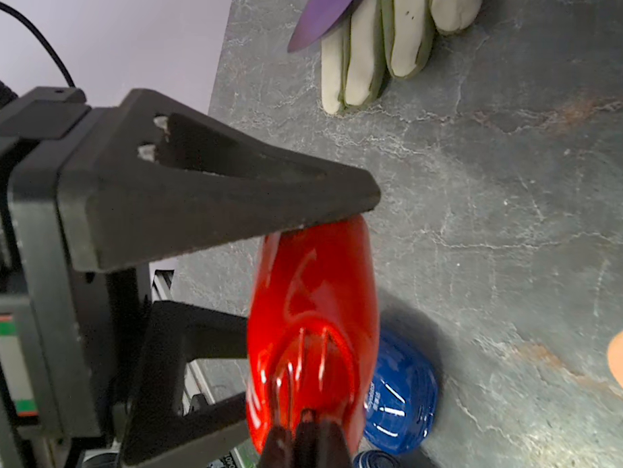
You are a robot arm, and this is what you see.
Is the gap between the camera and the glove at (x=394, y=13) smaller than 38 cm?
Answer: yes
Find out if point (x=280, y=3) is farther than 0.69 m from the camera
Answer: no
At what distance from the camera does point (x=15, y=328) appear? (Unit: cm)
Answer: Roughly 10.2 cm from the viewpoint.
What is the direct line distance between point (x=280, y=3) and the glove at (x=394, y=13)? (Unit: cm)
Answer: approx 17.5 cm
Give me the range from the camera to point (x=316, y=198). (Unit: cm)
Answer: Roughly 12.2 cm.
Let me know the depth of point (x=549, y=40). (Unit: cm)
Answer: Roughly 20.6 cm from the viewpoint.
